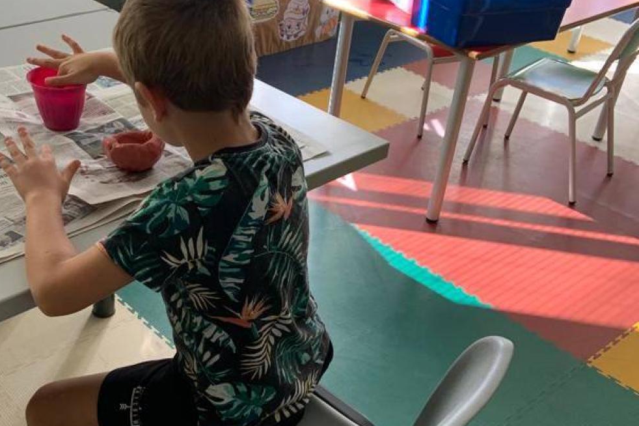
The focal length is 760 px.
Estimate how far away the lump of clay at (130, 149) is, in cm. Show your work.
Edges: (103, 146), (164, 146)
Actual size ≈ 8.9 cm
Size in pixels = 164 - 103 = 61 px
Distance = focal length * actual size / size in pixels = 760 * 8.9 / 61 = 110.9 cm
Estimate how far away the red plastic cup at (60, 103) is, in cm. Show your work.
Edges: (53, 68), (53, 131)
Actual size ≈ 10.0 cm
Size in pixels = 131 - 68 = 63 px
Distance = focal length * actual size / size in pixels = 760 * 10.0 / 63 = 120.6 cm
